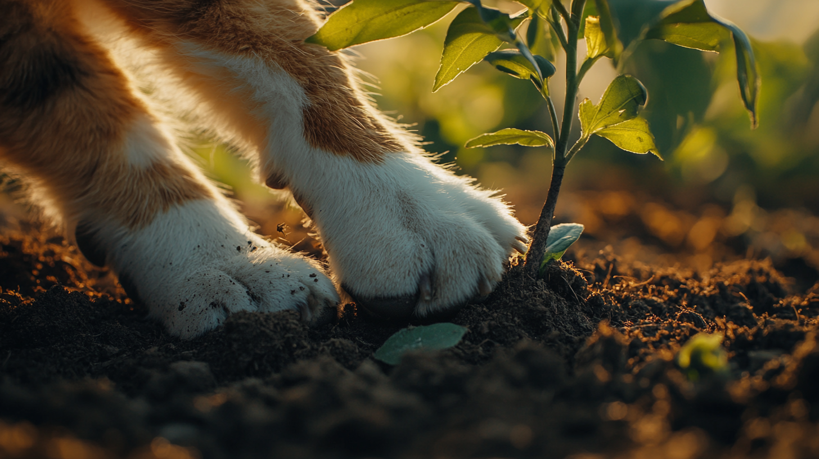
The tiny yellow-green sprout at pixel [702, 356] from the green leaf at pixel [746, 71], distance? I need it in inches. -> 3.4
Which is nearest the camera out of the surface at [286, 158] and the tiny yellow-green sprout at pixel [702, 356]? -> tiny yellow-green sprout at pixel [702, 356]
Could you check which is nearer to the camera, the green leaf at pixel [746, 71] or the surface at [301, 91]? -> green leaf at pixel [746, 71]
